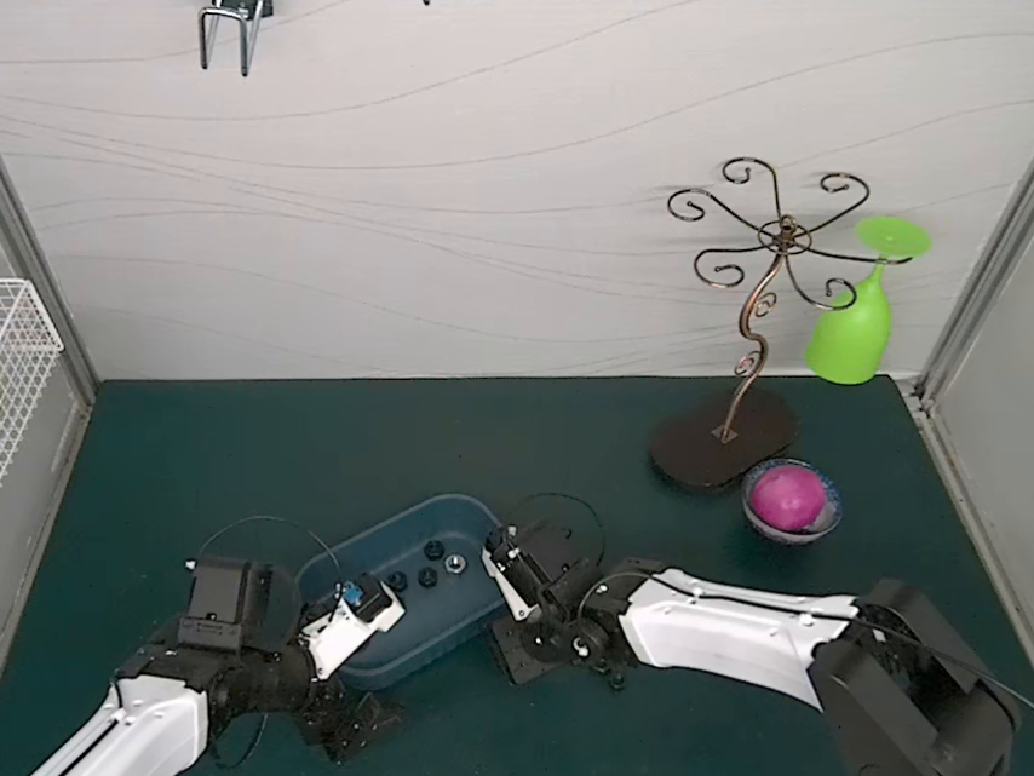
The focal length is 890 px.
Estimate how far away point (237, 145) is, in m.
0.996
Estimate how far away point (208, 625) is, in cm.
69.5
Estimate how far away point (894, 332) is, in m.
0.984
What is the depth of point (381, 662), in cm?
88.7
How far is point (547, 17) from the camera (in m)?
0.875
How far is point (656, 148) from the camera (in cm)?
98.2
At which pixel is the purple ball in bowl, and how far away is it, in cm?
(786, 499), 102.3 cm
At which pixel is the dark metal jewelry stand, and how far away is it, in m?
(710, 450), 1.159 m
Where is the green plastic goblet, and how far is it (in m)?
(846, 346), 0.973 m
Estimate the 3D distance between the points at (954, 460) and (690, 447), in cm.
38.1
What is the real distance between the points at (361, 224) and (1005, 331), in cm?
82.0
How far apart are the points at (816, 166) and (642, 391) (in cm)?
36.3
